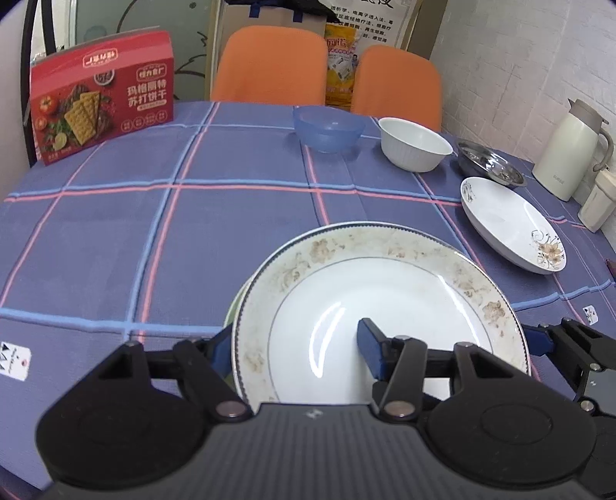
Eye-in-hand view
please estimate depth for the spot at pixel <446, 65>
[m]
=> 1.054 m
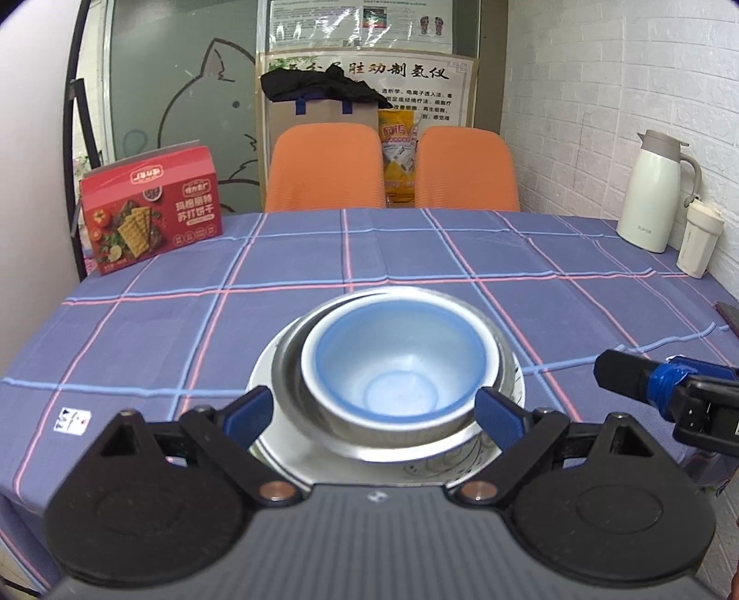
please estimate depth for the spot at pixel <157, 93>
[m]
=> 1.134 m
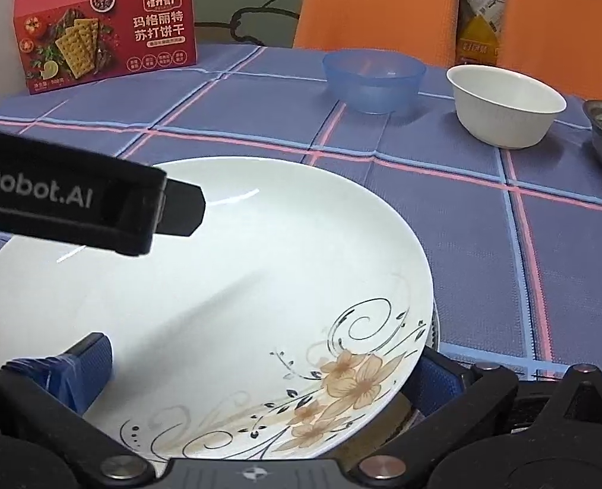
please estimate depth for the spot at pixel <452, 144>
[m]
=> 0.365 m
